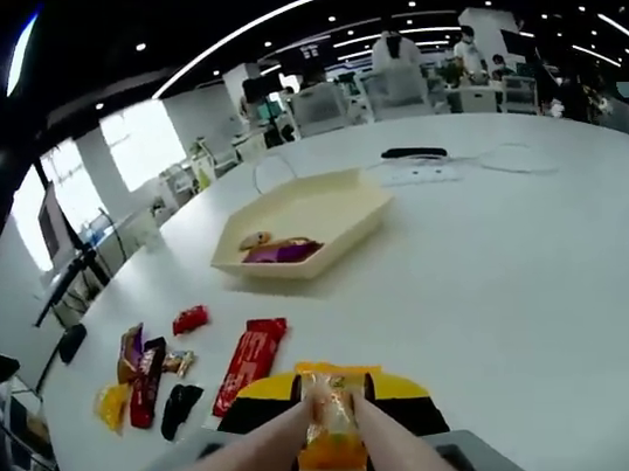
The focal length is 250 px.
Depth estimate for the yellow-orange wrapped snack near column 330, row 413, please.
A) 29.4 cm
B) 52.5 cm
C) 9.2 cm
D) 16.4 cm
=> C) 9.2 cm
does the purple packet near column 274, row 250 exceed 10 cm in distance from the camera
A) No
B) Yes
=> B) Yes
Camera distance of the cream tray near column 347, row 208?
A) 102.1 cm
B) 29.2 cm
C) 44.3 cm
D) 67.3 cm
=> B) 29.2 cm
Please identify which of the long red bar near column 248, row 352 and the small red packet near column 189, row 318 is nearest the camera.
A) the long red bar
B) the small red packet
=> A) the long red bar
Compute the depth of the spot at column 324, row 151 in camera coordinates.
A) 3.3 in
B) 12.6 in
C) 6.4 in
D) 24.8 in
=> D) 24.8 in
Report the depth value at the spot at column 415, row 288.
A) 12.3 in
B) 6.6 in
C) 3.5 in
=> B) 6.6 in
